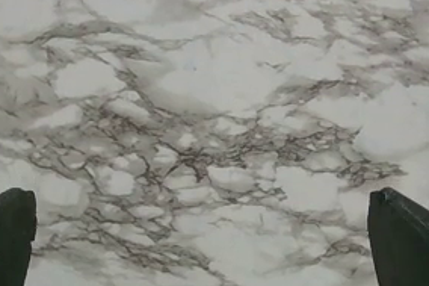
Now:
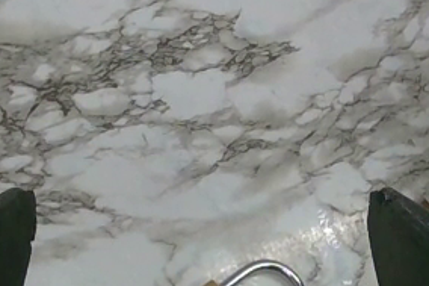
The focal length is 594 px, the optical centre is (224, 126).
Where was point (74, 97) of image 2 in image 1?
[208, 168]
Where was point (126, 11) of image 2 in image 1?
[264, 105]
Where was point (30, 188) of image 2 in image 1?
[157, 237]
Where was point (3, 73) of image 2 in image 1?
[153, 133]
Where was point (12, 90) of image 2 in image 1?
[158, 149]
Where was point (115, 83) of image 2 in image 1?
[244, 165]
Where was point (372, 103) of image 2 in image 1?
out of view
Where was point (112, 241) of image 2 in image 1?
out of view
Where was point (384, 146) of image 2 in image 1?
out of view
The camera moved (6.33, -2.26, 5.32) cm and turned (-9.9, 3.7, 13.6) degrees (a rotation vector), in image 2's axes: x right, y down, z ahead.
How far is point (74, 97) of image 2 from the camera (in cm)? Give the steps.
Match in image 1: (208, 168)
Lens distortion: small
Without the rotation = (208, 168) rotated by (9.9, -3.7, -13.6) degrees = (168, 73)
Shift in x = 168 − 74 = 94 px
Pixels from centre = 168 − 224 = -56 px
Depth = (focal length × move right − pixels from centre × move ahead) ÷ shift = (594 × 6.33 − (-56) × 5.32) ÷ 94 = (3760.02 − (-297.92)) ÷ 94 = 4057.94 ÷ 94 = 43.2 cm
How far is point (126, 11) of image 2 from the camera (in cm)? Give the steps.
Match in image 1: (264, 105)
Lens distortion: small
Without the rotation = (264, 105) rotated by (9.9, -3.7, -13.6) degrees = (208, -3)
Shift in x = 208 − 126 = 82 px
Pixels from centre = 208 − 224 = -16 px
Depth = (focal length × move right − pixels from centre × move ahead) ÷ shift = (594 × 6.33 − (-16) × 5.32) ÷ 82 = (3760.02 − (-85.12)) ÷ 82 = 3845.14 ÷ 82 = 46.9 cm
